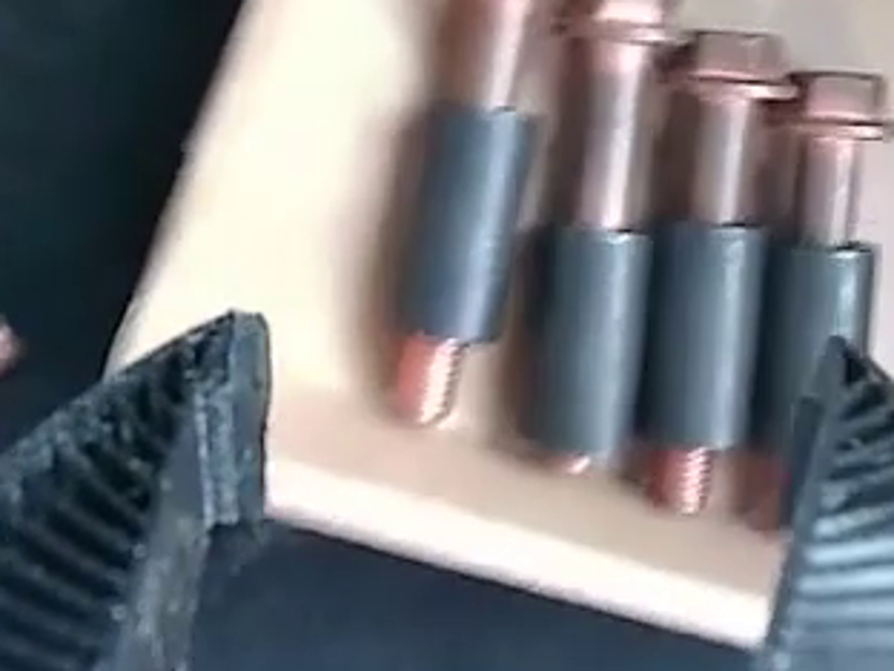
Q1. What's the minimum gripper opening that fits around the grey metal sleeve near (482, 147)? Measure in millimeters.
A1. 17 millimeters.

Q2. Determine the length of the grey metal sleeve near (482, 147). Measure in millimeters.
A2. 36 millimeters.

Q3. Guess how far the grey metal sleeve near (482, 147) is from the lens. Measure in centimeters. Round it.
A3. 20 centimeters.

